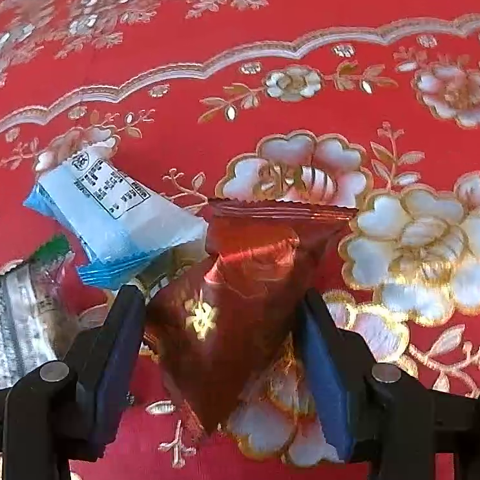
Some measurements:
The span of the red foil packet near (232, 305) from edge to edge is 35 mm.
In the real scene, the blue packet near (110, 212) and the red foil packet near (232, 305) are separated by 61 mm, point to point.
